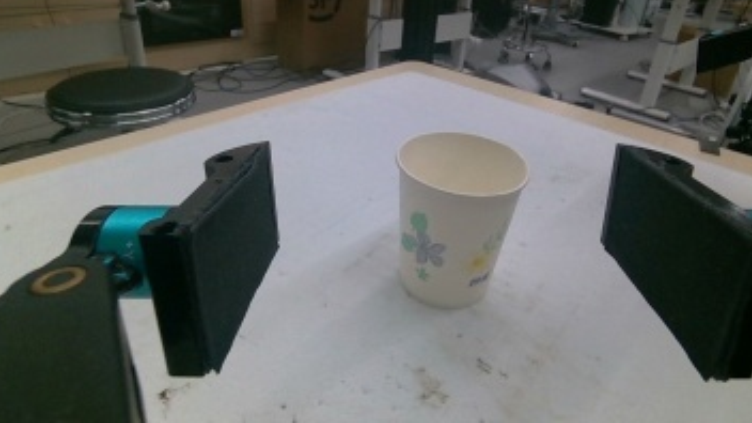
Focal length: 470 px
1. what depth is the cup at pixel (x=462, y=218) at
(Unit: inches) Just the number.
8.7
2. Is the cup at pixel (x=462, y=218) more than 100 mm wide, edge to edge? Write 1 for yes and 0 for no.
0
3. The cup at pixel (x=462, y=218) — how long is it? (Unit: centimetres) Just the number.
9.8
